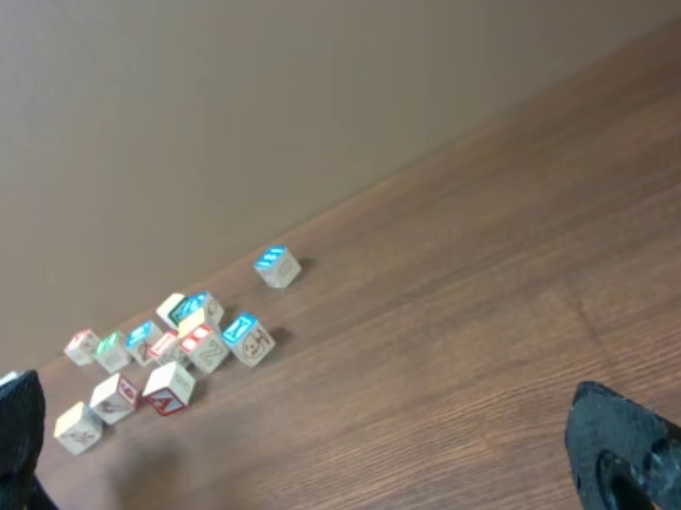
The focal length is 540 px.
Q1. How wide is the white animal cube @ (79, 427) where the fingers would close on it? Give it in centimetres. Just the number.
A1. 4.0

